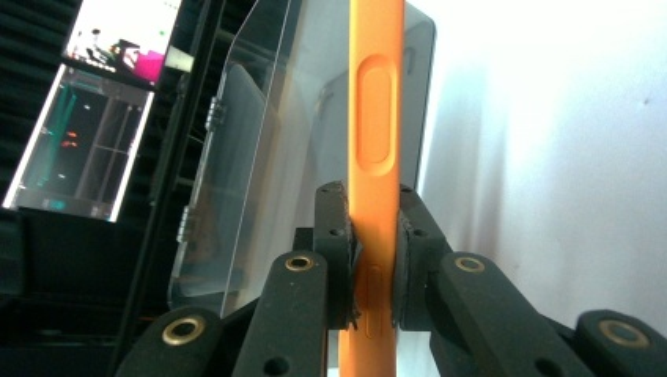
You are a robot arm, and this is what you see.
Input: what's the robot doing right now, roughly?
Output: gripping a long orange object
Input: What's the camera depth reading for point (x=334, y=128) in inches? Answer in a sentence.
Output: The camera is separated from point (x=334, y=128) by 12.3 in.
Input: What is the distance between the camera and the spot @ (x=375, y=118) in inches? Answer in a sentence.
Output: From the viewpoint of this photo, the spot @ (x=375, y=118) is 3.3 in away.
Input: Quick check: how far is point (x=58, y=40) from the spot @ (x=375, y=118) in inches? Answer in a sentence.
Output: A straight line from point (x=58, y=40) to the spot @ (x=375, y=118) would be 79.3 in long.
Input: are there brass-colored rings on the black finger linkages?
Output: Yes, the black linkages have brass-colored rings at their joints.
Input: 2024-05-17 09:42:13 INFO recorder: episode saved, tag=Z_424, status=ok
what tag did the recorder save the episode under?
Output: Z_424
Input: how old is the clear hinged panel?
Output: can't tell from the photo
